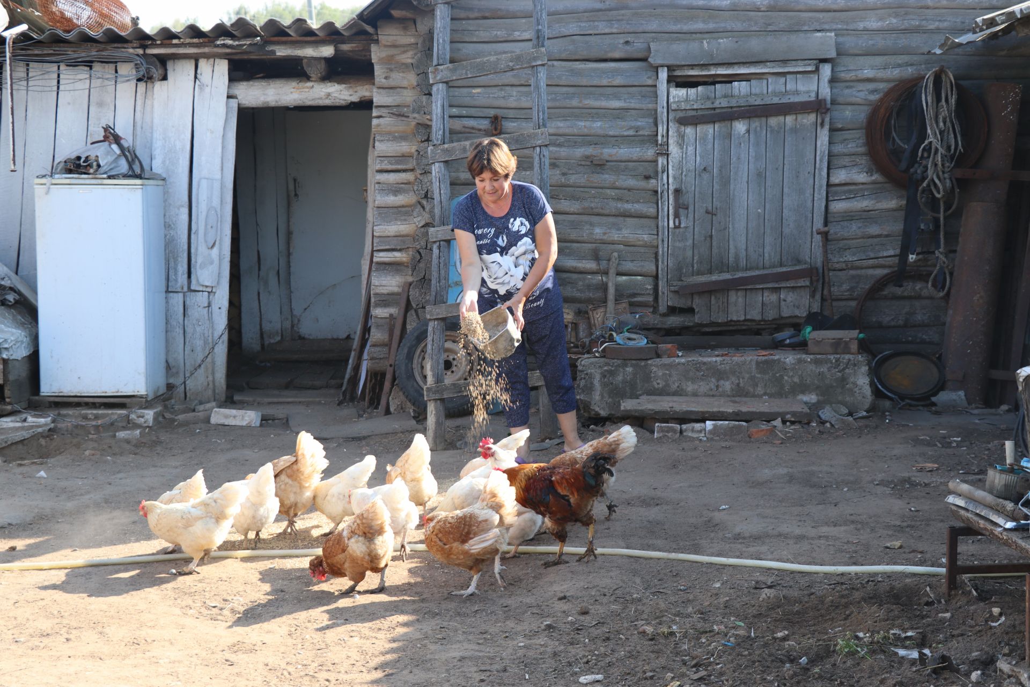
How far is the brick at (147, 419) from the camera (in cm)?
804.7
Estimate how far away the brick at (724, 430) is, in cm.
713.3
